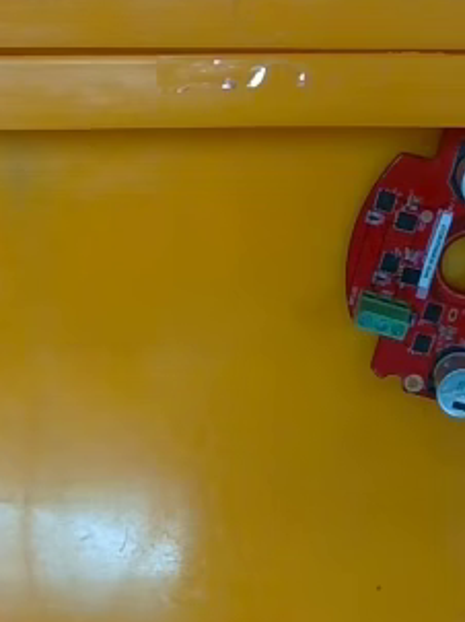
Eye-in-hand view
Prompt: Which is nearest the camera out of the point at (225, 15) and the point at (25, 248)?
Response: the point at (225, 15)

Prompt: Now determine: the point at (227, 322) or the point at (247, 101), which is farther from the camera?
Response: the point at (227, 322)

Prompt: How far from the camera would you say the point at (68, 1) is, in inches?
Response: 6.4 in

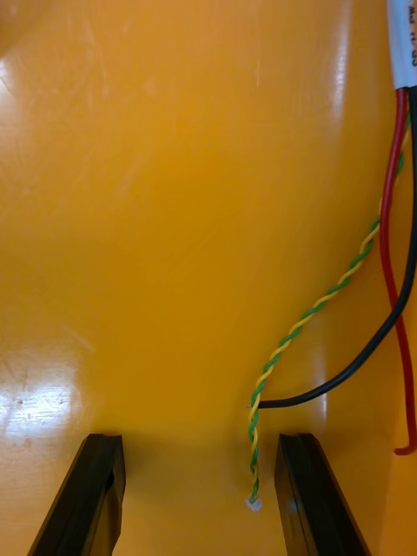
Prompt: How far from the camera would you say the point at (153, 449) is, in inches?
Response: 4.0 in

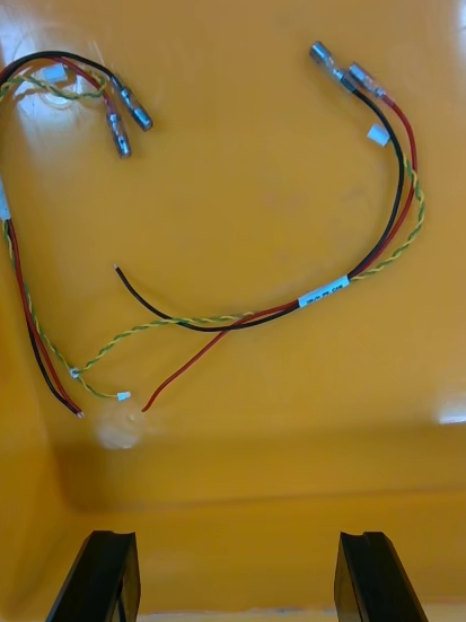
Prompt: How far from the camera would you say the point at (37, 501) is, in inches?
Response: 8.7 in

